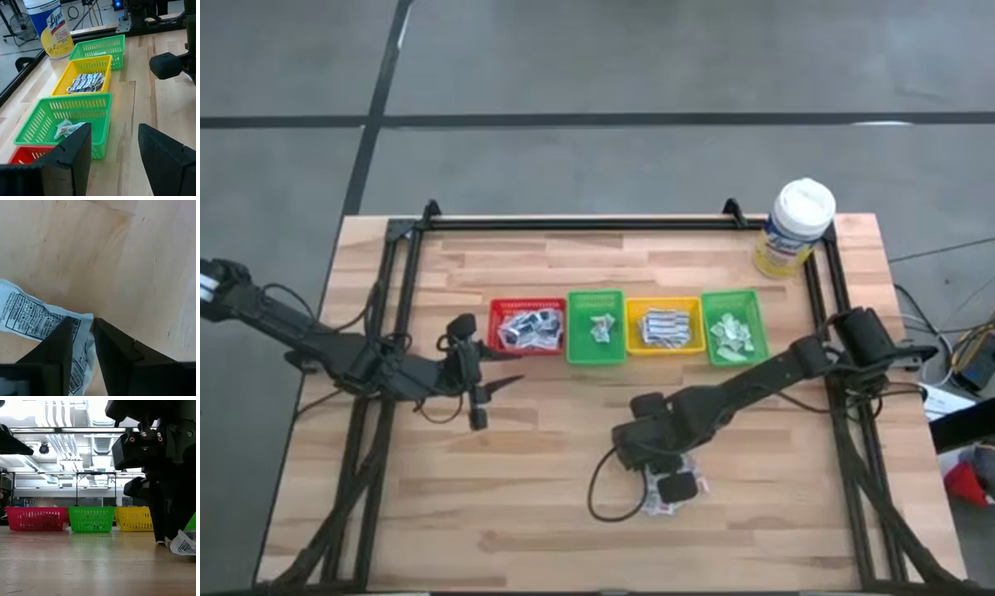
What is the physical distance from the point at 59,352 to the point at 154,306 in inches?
2.77

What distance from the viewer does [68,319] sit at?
0.101 metres

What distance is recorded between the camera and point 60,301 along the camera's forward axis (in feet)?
0.351

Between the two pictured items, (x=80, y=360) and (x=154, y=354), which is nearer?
(x=154, y=354)

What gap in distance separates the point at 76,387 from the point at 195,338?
0.080 m

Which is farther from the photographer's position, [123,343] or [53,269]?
[53,269]

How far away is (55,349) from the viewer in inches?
2.57

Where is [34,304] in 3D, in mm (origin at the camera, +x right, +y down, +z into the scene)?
(-38, 4, 100)

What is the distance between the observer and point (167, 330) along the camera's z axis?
11.6 centimetres

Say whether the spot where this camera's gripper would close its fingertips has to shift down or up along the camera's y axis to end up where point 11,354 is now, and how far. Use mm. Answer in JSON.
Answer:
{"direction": "down", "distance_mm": 19}

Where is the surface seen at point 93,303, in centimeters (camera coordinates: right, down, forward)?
(-0.3, 0.3, 10.9)

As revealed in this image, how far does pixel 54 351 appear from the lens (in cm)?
6.3

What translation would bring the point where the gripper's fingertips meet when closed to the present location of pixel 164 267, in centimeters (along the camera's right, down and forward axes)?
(4.4, -3.6, 0.0)

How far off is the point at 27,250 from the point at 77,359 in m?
0.073

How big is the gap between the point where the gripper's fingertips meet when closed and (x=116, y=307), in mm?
22

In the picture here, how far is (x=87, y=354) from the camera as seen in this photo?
0.110m

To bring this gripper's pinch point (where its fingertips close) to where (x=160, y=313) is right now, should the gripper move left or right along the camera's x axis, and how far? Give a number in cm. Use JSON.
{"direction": "right", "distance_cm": 4.4}

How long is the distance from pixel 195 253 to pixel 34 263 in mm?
93

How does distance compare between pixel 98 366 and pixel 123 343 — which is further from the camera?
pixel 98 366

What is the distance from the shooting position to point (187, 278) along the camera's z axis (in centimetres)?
11.2

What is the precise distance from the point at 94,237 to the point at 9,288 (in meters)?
0.058

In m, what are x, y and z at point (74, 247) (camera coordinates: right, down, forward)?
(-0.014, -0.030, 0.103)

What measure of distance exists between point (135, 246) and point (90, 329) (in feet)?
0.181

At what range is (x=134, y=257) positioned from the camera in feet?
0.352

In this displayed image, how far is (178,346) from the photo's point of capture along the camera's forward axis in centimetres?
11.9
